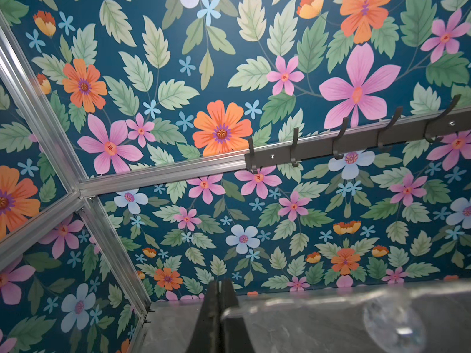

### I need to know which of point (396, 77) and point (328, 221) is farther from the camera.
I think point (328, 221).

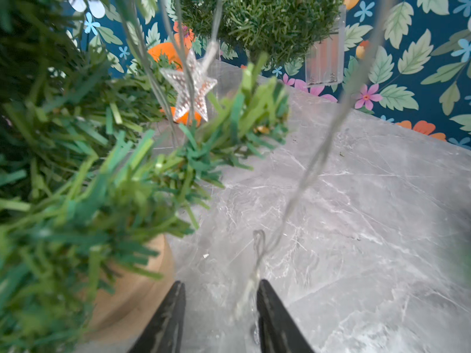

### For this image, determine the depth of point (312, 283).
It's 8 in away.

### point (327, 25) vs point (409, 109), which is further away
My answer is point (409, 109).

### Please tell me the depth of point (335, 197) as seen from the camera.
Estimated at 12 in.

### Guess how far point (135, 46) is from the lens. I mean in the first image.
14 in, roughly.

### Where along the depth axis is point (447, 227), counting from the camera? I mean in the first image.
Point (447, 227) sits about 19 in away.

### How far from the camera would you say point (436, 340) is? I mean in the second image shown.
I'd estimate 8 in.

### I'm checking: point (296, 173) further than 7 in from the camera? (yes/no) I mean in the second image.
Yes.

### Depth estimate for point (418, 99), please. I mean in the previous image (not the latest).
15 in or so.

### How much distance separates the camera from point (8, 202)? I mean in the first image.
12 in.

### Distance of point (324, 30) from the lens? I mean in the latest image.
9 in.

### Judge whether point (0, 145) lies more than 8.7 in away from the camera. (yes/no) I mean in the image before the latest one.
Yes.

